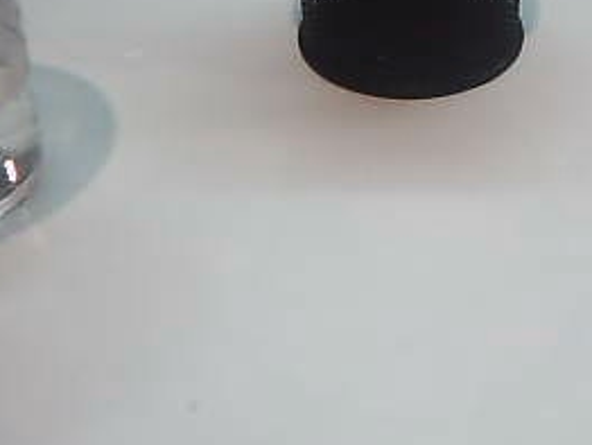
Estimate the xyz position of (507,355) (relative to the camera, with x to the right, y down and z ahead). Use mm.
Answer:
(54, 34, 260)

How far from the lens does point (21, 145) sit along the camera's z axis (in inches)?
12.18

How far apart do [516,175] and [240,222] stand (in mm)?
85

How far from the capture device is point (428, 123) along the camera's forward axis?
335mm

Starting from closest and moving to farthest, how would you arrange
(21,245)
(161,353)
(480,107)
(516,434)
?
(516,434), (161,353), (21,245), (480,107)

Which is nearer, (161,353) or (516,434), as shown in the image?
(516,434)

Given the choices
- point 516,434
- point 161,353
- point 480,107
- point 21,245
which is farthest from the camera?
point 480,107

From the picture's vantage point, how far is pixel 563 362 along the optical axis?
0.257 m

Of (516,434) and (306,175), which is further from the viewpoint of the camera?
(306,175)

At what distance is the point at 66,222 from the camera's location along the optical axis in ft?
1.026

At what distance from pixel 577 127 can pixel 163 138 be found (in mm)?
135

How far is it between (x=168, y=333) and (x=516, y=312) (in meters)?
0.092

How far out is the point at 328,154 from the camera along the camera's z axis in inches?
12.87

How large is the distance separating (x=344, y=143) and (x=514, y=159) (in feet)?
0.180

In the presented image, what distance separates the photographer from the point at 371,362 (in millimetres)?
263

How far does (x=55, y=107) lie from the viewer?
1.172ft

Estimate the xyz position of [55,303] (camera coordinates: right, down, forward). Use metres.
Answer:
(-0.064, 0.021, 0.288)

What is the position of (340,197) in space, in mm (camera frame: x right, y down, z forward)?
(13, -7, 311)

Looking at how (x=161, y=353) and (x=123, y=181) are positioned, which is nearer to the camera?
(x=161, y=353)

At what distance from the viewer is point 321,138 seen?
333 mm

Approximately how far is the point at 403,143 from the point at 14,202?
0.389 feet

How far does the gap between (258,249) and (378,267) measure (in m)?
0.035

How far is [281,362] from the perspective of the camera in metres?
0.266
